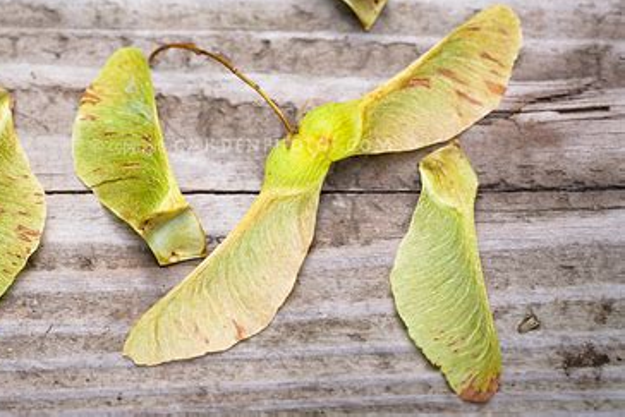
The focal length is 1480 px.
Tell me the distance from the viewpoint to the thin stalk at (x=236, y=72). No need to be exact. Somewhere near 22 cm.
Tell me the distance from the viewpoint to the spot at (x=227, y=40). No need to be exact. Somewhere near 24 cm.
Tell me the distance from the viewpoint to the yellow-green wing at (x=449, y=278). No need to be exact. Somewhere near 20 cm.
